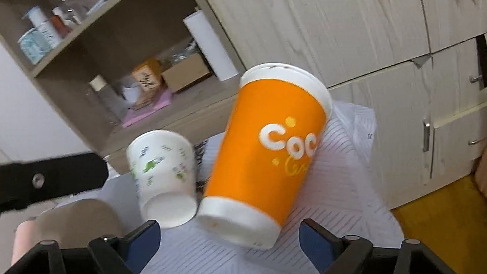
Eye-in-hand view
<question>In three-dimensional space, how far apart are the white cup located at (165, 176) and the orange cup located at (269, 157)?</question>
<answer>10.2 cm</answer>
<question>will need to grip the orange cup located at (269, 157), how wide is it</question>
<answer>6.8 cm</answer>
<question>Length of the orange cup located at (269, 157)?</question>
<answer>15.1 cm</answer>
